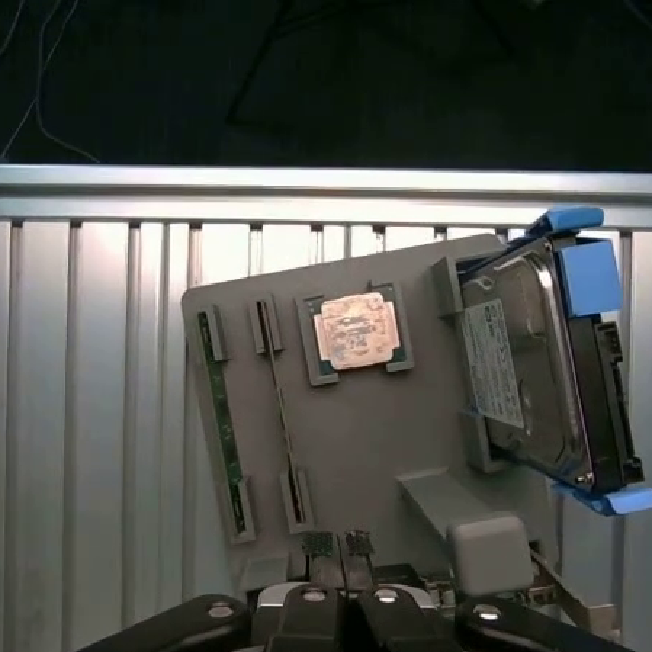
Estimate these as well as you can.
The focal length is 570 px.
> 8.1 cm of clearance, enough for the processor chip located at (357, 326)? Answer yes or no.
Yes
